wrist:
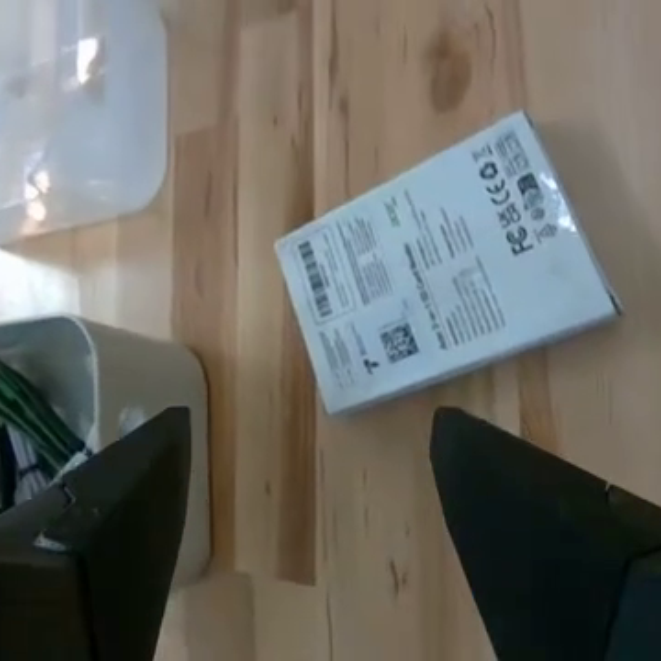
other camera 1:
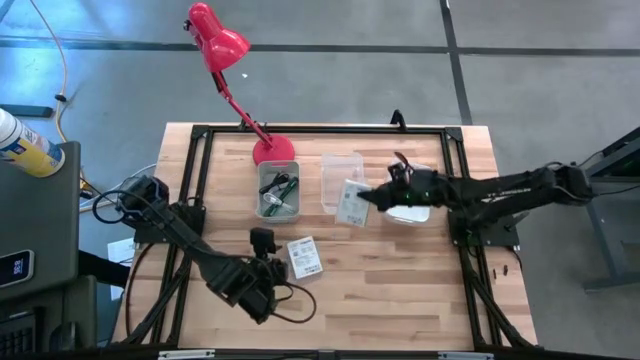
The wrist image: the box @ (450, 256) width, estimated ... 4.5 inches
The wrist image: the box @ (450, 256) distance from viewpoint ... 9.1 inches
